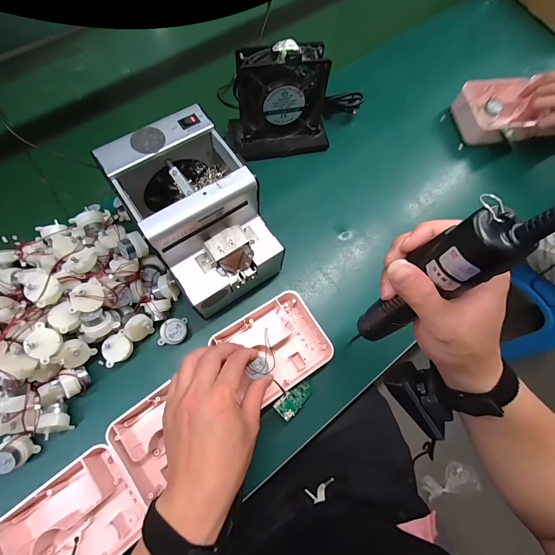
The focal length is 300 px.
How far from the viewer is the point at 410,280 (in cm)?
20.0

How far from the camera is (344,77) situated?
64.2 cm

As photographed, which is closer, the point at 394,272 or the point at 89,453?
the point at 394,272

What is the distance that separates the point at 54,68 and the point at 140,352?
0.589 meters

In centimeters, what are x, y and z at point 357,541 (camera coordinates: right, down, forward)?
(9.4, 31.3, 35.2)

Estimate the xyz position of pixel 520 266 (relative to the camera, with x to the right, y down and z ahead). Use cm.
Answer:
(60.8, -2.8, 74.6)

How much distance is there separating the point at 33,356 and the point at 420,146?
630 mm

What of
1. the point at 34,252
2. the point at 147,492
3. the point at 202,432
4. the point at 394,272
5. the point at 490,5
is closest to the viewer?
the point at 394,272

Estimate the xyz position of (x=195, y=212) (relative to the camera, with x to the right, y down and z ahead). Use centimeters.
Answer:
(-8.1, -6.4, 29.3)

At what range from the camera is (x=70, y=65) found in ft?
1.890

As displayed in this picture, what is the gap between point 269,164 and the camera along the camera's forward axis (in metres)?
0.510

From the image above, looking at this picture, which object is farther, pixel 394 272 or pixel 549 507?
pixel 549 507

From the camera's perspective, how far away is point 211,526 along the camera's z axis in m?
0.231

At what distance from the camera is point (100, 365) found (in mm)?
367

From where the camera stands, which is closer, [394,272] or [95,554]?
[394,272]

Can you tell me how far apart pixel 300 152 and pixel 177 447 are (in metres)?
0.439

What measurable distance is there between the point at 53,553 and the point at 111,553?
0.057m

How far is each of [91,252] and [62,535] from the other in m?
0.307

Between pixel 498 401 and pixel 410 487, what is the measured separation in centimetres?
30.1

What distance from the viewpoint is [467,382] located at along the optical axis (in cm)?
23.7

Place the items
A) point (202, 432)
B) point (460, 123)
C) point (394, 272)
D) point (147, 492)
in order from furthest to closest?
point (460, 123) → point (147, 492) → point (202, 432) → point (394, 272)

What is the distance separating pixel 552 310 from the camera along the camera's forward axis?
0.772 m

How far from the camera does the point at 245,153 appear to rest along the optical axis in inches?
18.64
